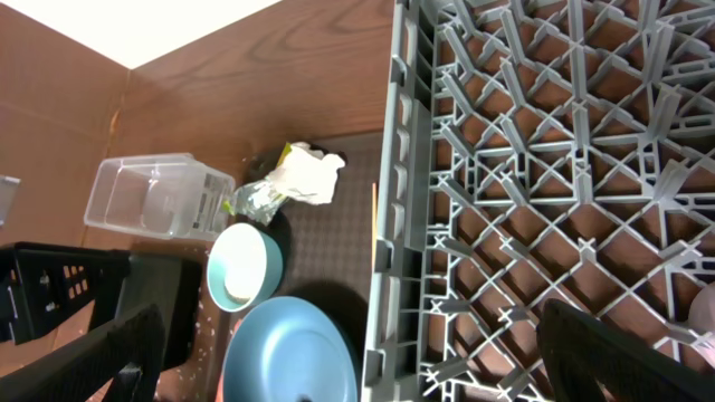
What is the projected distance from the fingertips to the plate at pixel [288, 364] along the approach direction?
about 26 cm
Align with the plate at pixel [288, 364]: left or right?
left
